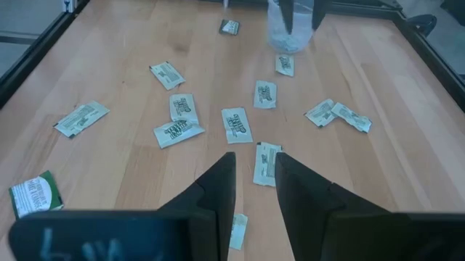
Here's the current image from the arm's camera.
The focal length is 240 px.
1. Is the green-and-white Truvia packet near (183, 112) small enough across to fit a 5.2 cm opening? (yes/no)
yes
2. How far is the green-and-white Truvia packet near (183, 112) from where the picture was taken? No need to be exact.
34 cm
